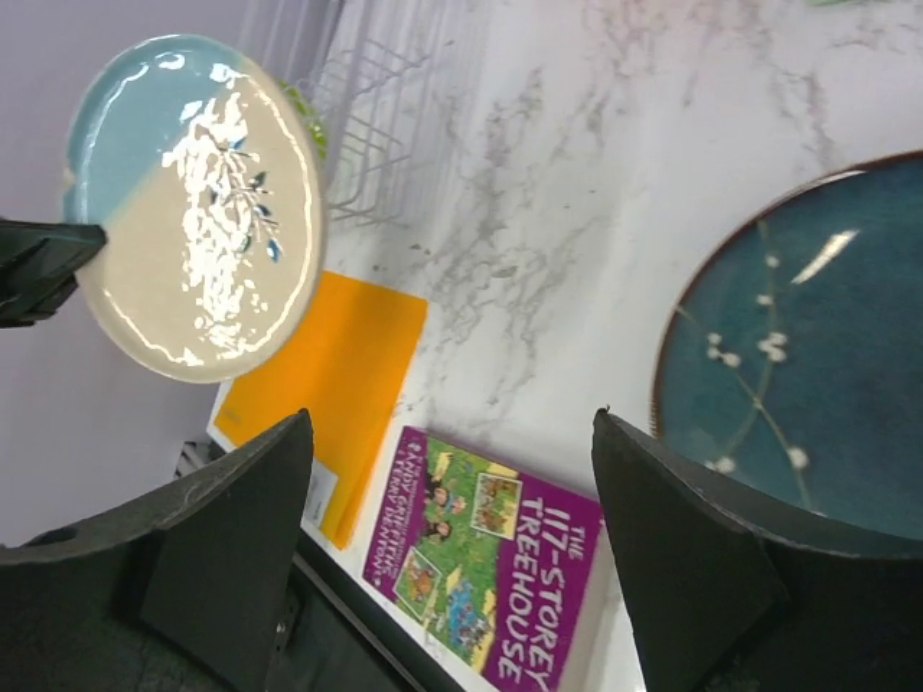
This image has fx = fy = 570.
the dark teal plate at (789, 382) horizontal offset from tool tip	Right: 0.167 m
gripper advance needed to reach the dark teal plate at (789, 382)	0.085 m
